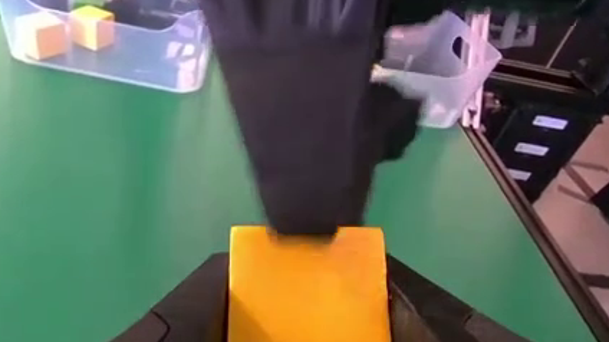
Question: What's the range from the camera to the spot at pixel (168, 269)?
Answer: 265 millimeters.

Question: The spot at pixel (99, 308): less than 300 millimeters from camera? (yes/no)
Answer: Yes.

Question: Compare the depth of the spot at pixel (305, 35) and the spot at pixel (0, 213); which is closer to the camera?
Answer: The spot at pixel (305, 35).

